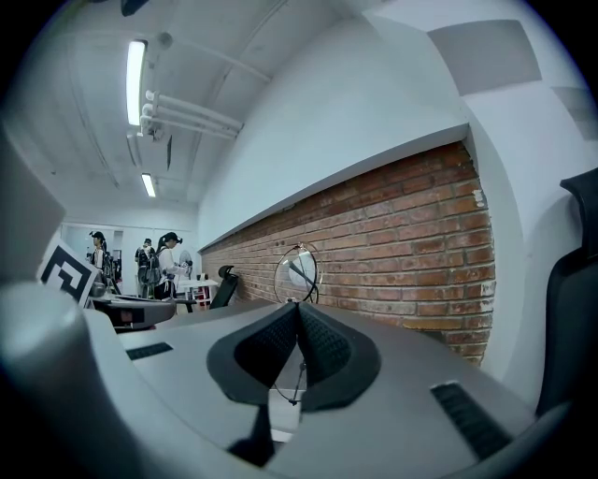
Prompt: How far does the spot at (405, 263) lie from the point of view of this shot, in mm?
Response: 466 mm, roughly.

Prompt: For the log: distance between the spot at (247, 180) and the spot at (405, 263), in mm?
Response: It comes to 1309 mm.

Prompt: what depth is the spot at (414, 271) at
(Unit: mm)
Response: Approximately 441 mm.

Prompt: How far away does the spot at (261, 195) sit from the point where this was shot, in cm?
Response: It's roughly 98.2 cm from the lens.

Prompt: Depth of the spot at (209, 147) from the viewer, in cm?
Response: Somewhere near 206.4 cm.

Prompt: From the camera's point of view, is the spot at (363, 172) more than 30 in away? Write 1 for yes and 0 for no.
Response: 0

